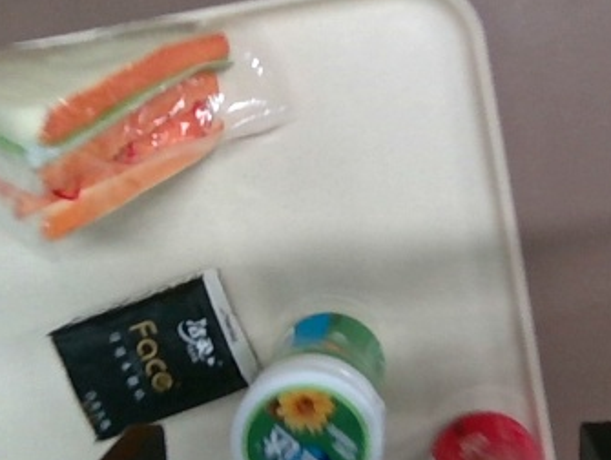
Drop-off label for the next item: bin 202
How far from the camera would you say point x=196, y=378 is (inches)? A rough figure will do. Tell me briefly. Point x=196, y=378 appears at a camera distance of 13 in.
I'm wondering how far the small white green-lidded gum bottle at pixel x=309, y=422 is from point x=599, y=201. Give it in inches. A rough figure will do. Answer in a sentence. The real-world distance between point x=599, y=201 and the small white green-lidded gum bottle at pixel x=309, y=422 is approximately 6 in.
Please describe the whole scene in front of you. I see a pale tray with rounded corners resting on a brownish surface. On it are a clear plastic bag with orange and green strips inside, a black packet marked Faco, a white and green container with a yellow flower on its lid, and a red object partly cut off at the bottom edge. Two dark fingertips show at the bottom of the view.
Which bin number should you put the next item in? Bin 202
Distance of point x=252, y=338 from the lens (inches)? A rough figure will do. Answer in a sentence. Seen from the camera, point x=252, y=338 lies at a depth of 13 in.
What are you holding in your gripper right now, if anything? Nothing that I can see.
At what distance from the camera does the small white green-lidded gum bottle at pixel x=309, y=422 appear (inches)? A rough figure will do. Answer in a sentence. The small white green-lidded gum bottle at pixel x=309, y=422 has a depth from the camera of 10 in.
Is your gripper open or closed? My gripper is open, with its fingertips wide apart.
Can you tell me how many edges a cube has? A cube has twelve edges.
